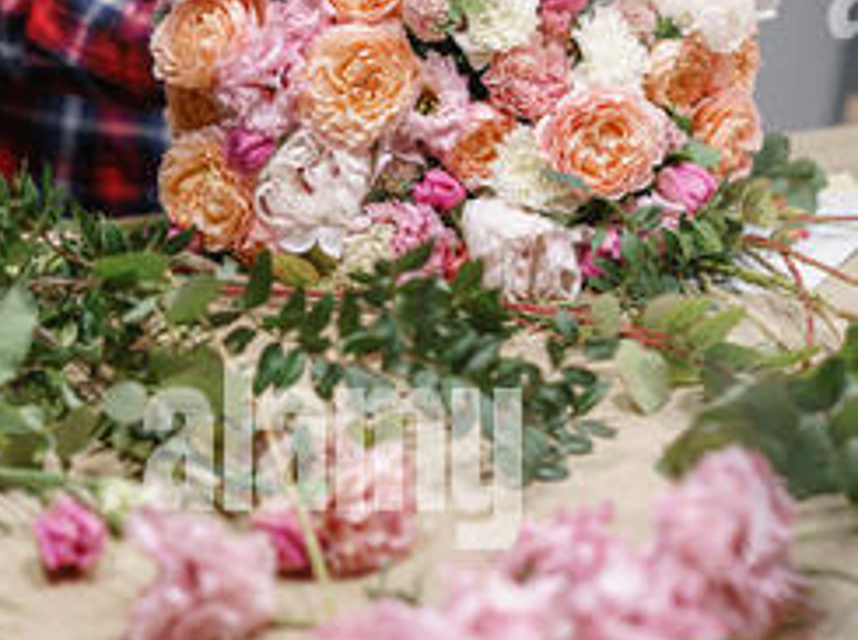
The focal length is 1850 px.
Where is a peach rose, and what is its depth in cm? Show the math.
Location: (607, 141)
Opposite edges: (537, 134), (670, 148)
Span in pixels = sqrt((670 - 537)^2 + (148 - 134)^2) = 134 px
Actual span: about 8.0 cm
Distance = focal length * actual span / span in pixels = 1850 * 8.0 / 134 = 110.4 cm
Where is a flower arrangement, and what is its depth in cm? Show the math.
Location: (450, 85)
Opposite edges: (155, 64), (751, 99)
Span in pixels = sqrt((751 - 155)^2 + (99 - 64)^2) = 597 px
Actual span: about 36.2 cm
Distance = focal length * actual span / span in pixels = 1850 * 36.2 / 597 = 112.2 cm
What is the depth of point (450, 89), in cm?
112.7
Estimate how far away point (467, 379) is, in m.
0.973
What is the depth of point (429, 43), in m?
1.140
